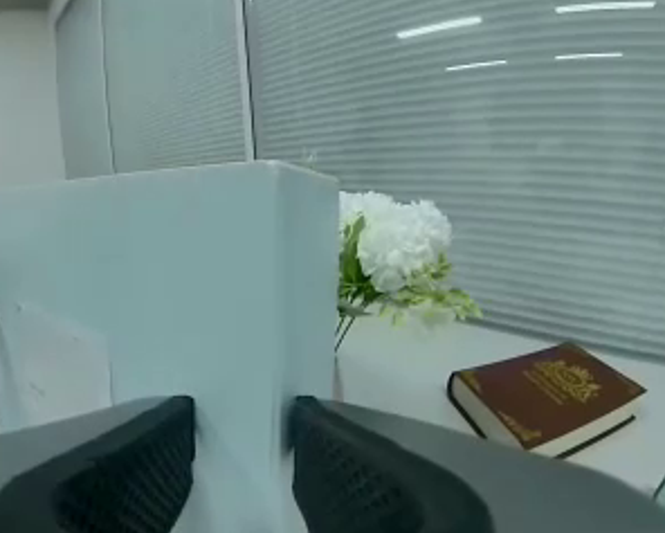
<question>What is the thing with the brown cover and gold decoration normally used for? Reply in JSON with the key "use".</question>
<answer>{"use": "reading"}</answer>
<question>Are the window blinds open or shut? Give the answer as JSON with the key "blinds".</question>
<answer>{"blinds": "shut"}</answer>
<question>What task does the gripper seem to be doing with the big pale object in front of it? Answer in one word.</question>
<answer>Grasping</answer>
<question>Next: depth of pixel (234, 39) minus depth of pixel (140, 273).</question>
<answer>by 29.0 inches</answer>
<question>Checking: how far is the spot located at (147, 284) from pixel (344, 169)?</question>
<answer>approx 28.8 inches</answer>
